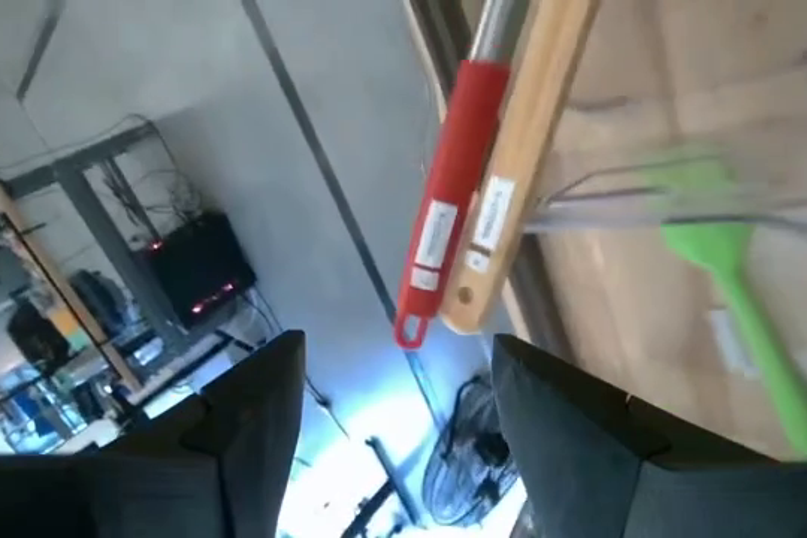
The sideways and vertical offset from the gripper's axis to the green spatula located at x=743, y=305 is 7.7 inches to the right and 2.0 inches down.
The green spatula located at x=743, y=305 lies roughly 9.7 inches from the fingertips.
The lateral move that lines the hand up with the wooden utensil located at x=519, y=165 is 2.0 inches to the right.
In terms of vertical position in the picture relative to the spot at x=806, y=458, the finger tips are further up.
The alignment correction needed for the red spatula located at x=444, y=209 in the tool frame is 0.9 inches to the right and 0.4 inches up.
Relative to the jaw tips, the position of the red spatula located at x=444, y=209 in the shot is higher.
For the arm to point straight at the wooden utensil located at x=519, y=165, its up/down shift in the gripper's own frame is 1.2 inches up.
